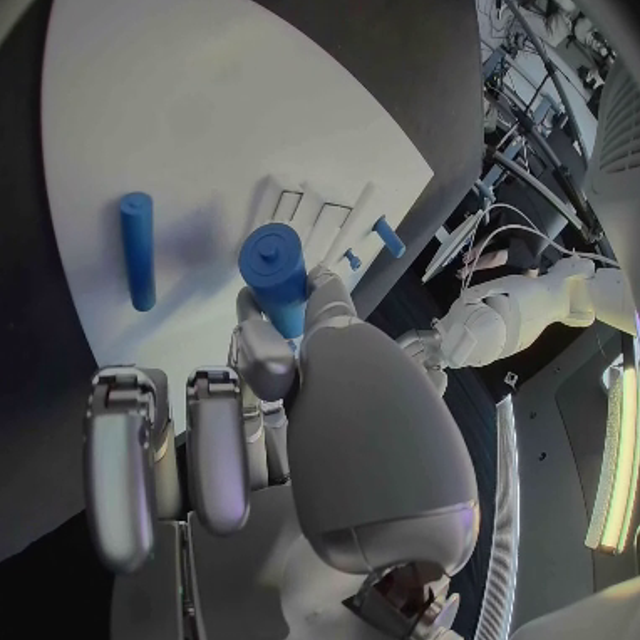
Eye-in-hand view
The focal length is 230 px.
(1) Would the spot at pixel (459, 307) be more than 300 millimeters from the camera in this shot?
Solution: Yes
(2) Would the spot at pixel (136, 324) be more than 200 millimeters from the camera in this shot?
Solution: No
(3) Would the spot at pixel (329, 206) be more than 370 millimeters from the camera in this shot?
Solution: No
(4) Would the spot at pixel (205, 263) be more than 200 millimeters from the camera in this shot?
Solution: No
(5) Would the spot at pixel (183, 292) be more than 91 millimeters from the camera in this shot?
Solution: Yes
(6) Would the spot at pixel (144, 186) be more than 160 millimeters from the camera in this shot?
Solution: No
